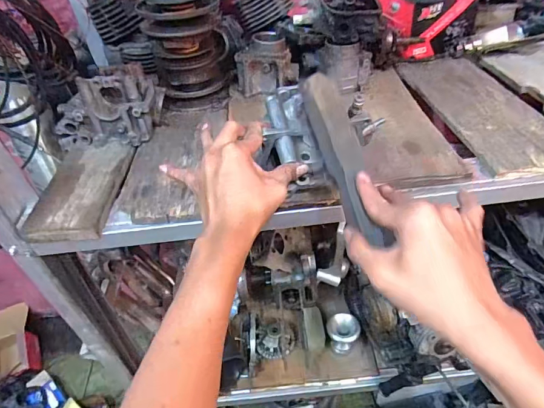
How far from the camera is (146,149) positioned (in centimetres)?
65.3

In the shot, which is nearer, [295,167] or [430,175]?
[295,167]

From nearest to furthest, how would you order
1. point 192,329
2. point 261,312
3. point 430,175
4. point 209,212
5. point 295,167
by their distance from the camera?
point 192,329
point 209,212
point 295,167
point 430,175
point 261,312

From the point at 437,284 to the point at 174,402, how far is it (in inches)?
8.01

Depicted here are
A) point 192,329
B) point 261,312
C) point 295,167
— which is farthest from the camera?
point 261,312

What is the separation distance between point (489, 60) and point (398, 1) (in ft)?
0.743

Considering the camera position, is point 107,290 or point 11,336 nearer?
point 107,290

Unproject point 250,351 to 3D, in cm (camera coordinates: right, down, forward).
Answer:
(-5.3, 36.1, 96.6)

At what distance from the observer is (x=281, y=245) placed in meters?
0.949

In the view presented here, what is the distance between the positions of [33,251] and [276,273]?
534 millimetres

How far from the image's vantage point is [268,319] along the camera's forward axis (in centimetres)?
106.1

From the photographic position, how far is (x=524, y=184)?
54.6 cm

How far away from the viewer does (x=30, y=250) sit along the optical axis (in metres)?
0.545

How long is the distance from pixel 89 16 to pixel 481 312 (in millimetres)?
854

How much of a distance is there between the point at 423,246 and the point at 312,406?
1.001 metres

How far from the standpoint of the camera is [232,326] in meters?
1.047

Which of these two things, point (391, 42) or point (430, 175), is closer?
point (430, 175)

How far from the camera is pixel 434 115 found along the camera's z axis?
684mm

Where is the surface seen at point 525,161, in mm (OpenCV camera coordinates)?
(356, -59, 554)

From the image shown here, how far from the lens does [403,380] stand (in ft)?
2.762

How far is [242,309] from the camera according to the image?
3.476 ft

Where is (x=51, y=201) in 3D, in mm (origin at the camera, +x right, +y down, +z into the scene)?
(-309, -3, 553)

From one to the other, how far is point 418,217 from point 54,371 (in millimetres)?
1621
